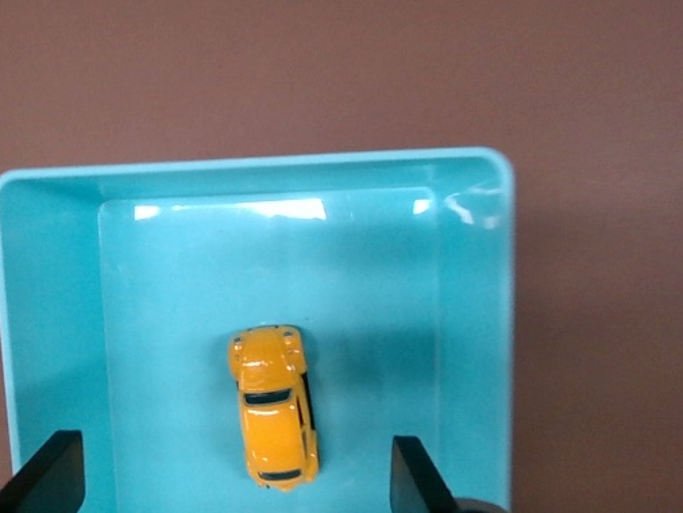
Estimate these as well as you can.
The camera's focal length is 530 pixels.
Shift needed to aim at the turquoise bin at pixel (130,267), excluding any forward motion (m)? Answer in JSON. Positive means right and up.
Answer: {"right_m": -0.084, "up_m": 0.046}
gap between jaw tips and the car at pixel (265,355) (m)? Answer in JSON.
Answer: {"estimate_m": 0.157}
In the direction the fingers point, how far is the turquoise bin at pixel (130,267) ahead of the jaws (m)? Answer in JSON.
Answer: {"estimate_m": 0.189}
